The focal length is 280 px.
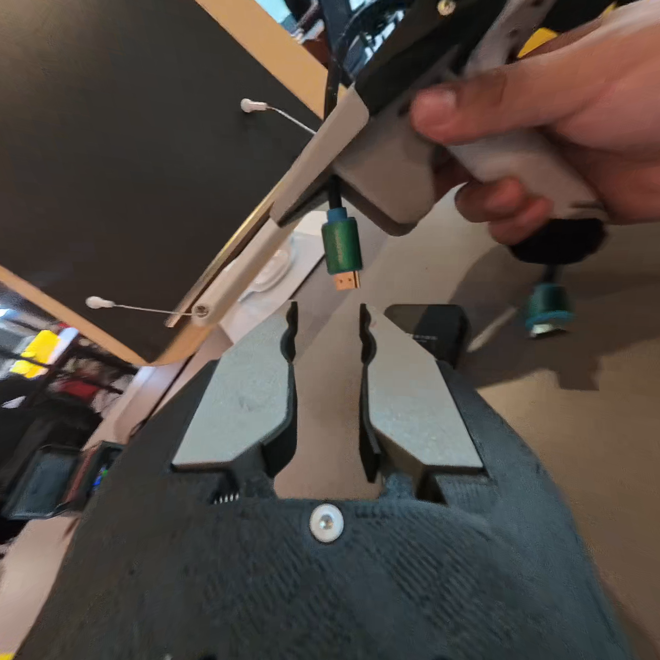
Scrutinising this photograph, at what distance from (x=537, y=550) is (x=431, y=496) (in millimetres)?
20

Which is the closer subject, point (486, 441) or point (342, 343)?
point (486, 441)

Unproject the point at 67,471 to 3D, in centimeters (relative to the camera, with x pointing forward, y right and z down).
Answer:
(34.2, -32.4, 17.5)

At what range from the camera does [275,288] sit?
0.37 metres

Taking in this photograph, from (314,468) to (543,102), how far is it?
0.23 metres

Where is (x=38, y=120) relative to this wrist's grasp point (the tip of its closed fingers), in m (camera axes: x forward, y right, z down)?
(0.080, -0.245, -0.162)

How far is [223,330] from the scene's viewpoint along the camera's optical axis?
0.41 meters

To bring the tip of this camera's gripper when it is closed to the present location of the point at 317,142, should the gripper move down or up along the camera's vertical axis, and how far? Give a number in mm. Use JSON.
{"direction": "up", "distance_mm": 68}

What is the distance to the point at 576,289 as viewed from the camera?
162 mm

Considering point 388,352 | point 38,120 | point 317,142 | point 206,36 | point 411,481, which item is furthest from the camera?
point 206,36

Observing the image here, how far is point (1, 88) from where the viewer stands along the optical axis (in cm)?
23.0

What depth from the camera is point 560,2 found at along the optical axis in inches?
4.74

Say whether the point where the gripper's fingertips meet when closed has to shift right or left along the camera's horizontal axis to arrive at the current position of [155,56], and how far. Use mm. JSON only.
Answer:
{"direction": "left", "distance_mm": 156}

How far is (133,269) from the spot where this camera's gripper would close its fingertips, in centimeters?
19.9

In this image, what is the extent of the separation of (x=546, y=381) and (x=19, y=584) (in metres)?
0.67

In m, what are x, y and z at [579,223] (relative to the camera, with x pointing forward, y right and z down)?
(0.129, 0.116, -0.050)

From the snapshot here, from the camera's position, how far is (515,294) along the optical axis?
182 millimetres

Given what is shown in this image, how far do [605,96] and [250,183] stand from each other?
245 mm

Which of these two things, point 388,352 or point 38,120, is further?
point 38,120

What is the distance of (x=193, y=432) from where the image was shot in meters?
0.07

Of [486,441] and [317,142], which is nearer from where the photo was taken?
[486,441]

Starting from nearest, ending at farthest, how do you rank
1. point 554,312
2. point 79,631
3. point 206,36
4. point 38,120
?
point 79,631 < point 554,312 < point 38,120 < point 206,36

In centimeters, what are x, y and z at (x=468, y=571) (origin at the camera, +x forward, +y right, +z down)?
(4.4, 2.2, 3.9)

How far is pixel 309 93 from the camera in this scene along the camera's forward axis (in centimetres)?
27.6

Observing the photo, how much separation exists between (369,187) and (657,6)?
0.343 ft

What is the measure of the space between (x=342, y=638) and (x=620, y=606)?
0.435ft

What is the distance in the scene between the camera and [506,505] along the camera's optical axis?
56mm
